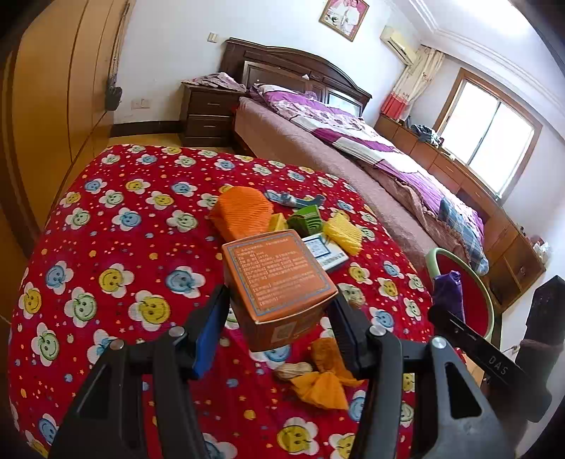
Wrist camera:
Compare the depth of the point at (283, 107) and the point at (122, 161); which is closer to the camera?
The point at (122, 161)

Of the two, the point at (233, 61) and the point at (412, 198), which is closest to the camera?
The point at (412, 198)

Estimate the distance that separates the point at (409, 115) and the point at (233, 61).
Around 288.5 cm

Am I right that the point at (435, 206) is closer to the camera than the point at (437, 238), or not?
No

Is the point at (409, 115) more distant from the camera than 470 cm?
No

